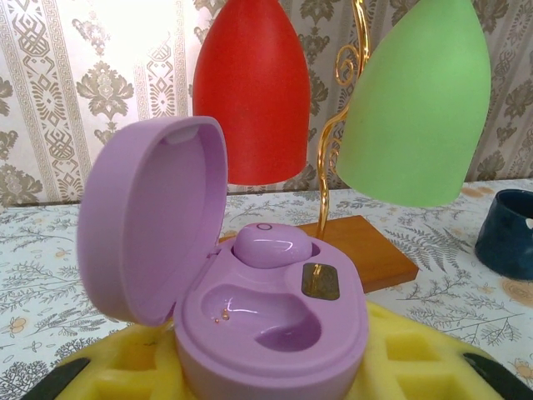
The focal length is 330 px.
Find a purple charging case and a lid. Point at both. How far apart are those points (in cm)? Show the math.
Purple charging case: pixel (265, 333), depth ≈ 6.4 cm
Lid: pixel (154, 200), depth ≈ 7.0 cm
Difference in the image plane ≈ 3.6 cm
Depth difference = 7.0 − 6.4 = 0.6 cm
Total distance = √(difference in the image plane² + depth difference²) = √(3.6² + 0.6²) = 3.6 cm
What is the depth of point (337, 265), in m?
0.082
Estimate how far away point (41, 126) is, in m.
0.428
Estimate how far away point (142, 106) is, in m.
0.447
